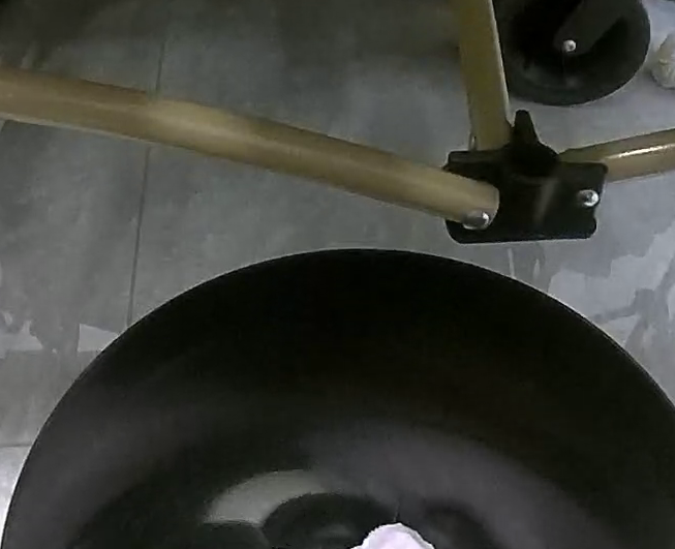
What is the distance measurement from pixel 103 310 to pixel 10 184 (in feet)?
0.63

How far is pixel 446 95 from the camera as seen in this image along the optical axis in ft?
2.50

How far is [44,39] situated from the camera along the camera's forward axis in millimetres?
831

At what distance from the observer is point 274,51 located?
0.81 meters

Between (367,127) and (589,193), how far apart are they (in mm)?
510

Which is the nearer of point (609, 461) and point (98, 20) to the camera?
point (609, 461)

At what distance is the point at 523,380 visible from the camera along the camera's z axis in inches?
10.88

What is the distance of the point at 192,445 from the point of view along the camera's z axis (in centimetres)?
29.3

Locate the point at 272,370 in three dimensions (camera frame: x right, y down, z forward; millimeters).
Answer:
(-25, 36, 290)

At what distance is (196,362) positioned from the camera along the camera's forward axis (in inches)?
10.59

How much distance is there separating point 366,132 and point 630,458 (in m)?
0.52

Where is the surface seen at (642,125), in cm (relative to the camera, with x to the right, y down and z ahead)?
(31.2, -16.3, 74.9)

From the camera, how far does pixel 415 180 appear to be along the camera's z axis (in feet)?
0.72

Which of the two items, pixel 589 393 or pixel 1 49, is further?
pixel 1 49

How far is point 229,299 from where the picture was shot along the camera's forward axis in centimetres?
26.1

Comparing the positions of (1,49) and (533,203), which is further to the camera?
(1,49)

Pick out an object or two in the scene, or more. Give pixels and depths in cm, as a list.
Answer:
- black bin [372,389]: 30.2 cm

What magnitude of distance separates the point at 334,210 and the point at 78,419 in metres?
0.45
